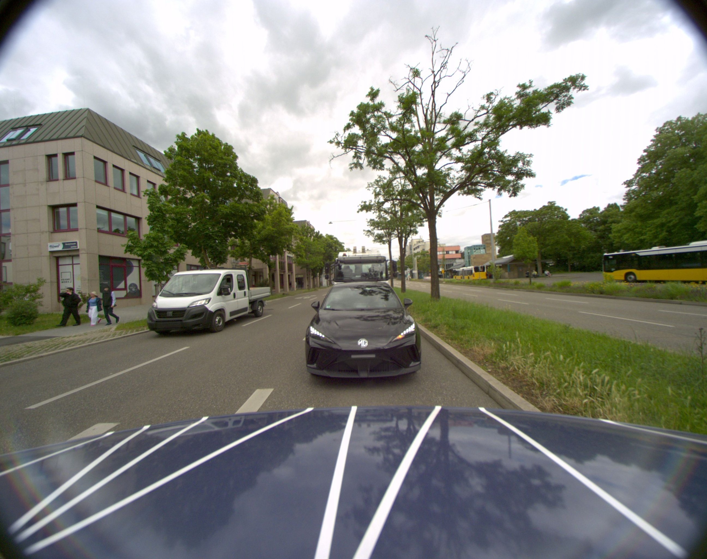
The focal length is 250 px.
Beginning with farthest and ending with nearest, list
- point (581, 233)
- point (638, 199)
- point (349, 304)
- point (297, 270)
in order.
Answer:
1. point (297, 270)
2. point (581, 233)
3. point (638, 199)
4. point (349, 304)

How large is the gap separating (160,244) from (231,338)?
7.12 m

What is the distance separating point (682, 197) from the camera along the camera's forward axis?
21.7 meters

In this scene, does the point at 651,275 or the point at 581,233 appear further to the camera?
the point at 581,233

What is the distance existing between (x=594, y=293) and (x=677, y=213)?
52.2 feet

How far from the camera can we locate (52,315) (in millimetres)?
13842

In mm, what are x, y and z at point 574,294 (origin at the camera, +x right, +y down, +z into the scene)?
(15184, 859, 17182)

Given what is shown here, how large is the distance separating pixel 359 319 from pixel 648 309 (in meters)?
14.0

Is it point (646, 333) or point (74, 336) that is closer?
point (646, 333)

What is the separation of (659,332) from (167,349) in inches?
522

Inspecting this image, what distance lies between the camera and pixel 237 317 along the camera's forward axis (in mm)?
9406

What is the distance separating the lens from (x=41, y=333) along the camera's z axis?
10327 millimetres

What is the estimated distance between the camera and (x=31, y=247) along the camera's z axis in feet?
52.7

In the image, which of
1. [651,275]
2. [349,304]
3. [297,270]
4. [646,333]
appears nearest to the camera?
[349,304]

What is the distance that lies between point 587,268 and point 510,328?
73646 millimetres

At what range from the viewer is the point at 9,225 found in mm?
19375

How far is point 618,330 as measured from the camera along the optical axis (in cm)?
681

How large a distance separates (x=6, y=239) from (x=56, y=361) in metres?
19.7

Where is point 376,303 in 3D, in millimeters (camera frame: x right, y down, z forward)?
(473, 476, 5518)

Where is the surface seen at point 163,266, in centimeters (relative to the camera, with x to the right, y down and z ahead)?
(-905, -74, 1176)

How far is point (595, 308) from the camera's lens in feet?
37.8

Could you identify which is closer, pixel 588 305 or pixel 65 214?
pixel 588 305

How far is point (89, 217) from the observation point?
52.0 feet
